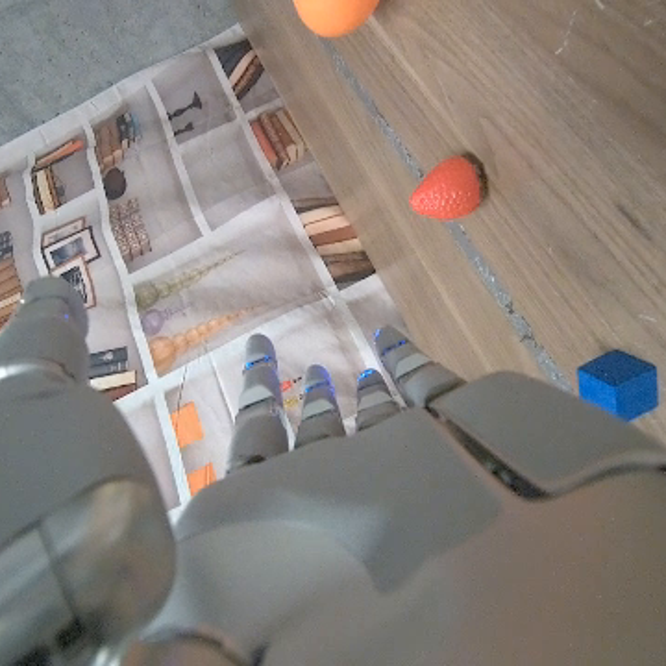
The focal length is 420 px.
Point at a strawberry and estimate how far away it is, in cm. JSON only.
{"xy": [446, 197], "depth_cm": 28.8}
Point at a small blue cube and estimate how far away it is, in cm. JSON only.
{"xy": [615, 378], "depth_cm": 22.1}
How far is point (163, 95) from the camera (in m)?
0.894
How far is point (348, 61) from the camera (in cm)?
43.2
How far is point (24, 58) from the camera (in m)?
0.817
